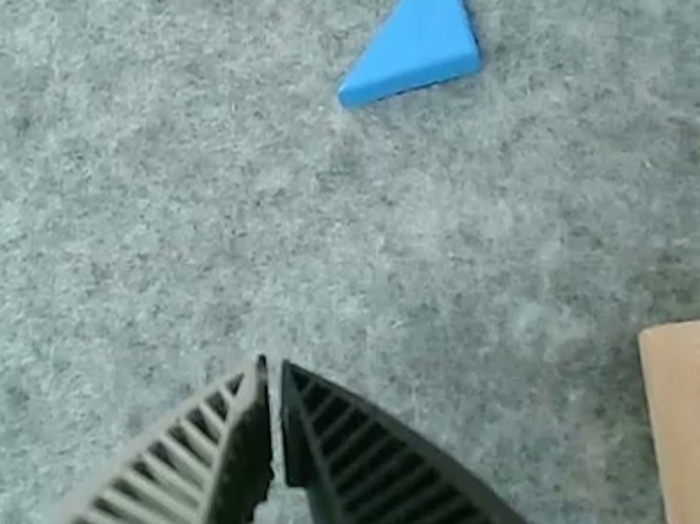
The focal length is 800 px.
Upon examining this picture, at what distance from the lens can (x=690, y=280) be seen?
0.532 ft

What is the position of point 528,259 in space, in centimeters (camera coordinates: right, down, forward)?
(3.8, -0.1, 16.9)

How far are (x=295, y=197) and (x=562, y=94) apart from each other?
0.209 ft

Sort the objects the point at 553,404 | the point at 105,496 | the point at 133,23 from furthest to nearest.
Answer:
the point at 133,23
the point at 553,404
the point at 105,496

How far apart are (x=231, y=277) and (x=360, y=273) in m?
0.030

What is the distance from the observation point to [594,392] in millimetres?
160

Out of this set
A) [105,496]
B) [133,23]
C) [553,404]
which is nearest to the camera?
[105,496]

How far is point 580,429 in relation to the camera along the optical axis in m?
0.159

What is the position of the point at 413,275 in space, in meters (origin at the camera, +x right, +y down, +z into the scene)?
(0.014, 0.003, 0.173)

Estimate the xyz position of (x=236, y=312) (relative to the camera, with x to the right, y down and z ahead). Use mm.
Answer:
(-25, 11, 179)

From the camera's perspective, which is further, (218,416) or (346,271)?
(346,271)

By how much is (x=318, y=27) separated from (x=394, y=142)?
37 millimetres

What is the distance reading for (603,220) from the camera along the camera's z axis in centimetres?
16.8

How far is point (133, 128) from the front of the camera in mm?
198

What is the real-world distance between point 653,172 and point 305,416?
0.097 m

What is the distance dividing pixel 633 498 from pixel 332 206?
87mm

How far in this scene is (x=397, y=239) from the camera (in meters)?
0.176

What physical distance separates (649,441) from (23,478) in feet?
0.440

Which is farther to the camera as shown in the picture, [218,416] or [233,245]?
[233,245]

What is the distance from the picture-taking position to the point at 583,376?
0.161 metres

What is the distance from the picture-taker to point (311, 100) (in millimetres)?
189

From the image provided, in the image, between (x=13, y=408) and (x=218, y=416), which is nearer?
(x=218, y=416)

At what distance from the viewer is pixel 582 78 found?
0.177 meters
